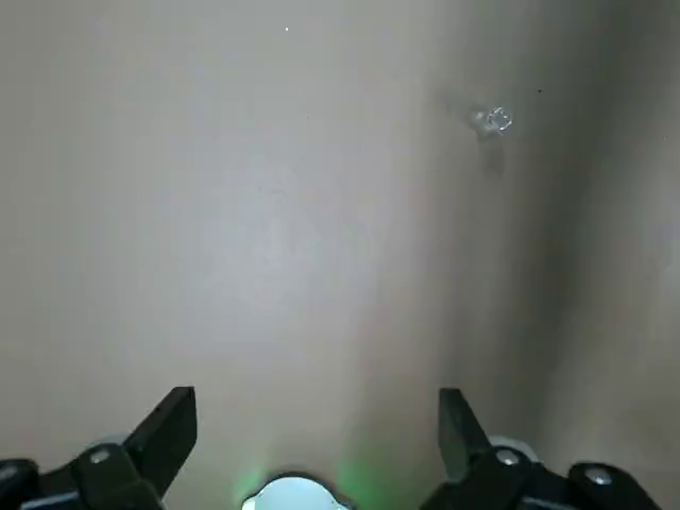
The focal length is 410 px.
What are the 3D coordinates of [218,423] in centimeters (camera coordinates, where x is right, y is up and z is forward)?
(-20.6, -27.1, 68.3)

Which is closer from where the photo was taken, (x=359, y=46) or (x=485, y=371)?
(x=359, y=46)

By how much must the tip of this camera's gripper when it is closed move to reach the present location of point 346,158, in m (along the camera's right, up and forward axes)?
(0.015, 0.188, 0.400)

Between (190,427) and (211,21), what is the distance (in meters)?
0.533

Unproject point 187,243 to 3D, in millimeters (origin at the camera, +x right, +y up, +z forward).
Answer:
(-225, 25, 600)

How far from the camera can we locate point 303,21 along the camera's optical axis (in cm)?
51.3

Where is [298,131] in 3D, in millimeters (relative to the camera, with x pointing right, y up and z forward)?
(-58, 173, 549)

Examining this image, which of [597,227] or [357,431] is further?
[357,431]

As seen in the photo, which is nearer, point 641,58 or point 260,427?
point 641,58

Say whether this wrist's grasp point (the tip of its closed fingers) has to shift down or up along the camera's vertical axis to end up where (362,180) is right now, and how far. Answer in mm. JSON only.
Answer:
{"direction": "up", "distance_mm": 161}

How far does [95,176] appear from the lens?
58.1 cm

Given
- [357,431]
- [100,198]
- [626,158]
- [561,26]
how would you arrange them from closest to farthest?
[561,26], [626,158], [100,198], [357,431]

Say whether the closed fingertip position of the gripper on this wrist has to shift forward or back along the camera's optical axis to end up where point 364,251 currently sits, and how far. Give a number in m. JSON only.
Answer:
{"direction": "forward", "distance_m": 0.434}

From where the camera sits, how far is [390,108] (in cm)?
53.6

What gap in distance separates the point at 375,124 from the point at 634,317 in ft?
1.529

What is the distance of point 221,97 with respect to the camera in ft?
1.780

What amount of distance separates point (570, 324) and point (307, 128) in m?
0.471

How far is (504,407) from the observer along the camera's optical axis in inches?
25.44

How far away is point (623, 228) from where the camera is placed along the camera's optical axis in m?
0.562

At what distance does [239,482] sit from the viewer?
715mm

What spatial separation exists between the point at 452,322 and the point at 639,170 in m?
0.320

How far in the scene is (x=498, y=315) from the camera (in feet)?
1.986

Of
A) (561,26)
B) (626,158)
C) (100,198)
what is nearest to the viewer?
(561,26)

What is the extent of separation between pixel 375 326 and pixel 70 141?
1.661 feet

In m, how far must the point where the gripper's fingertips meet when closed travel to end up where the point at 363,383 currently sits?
0.513

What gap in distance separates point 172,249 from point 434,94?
16.67 inches

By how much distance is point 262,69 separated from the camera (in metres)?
0.531
